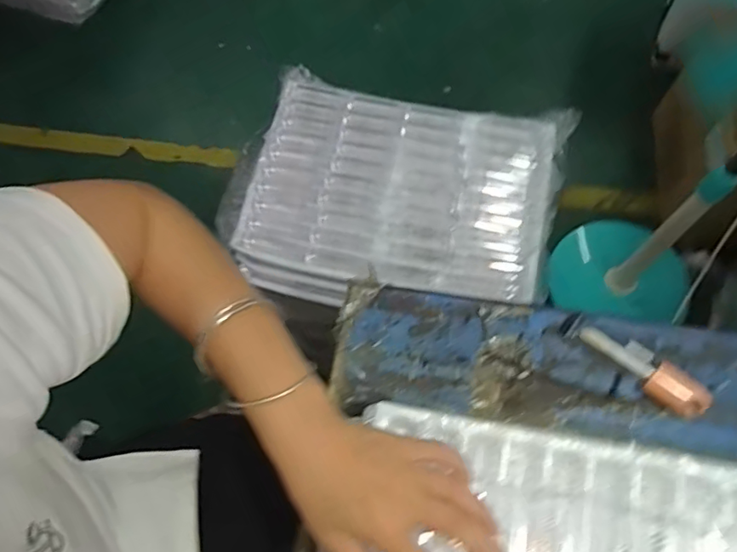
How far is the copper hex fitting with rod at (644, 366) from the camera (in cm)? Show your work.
Edge pixels: (585, 325), (704, 413)
True size ≈ 11.9 cm
Size in the image = √((704 − 585)² + (413 − 325)²) = 148 px
Focal length ≈ 550 px
Depth = focal length × true size / size in the image = 550 × 11.9 / 148 = 44.2 cm
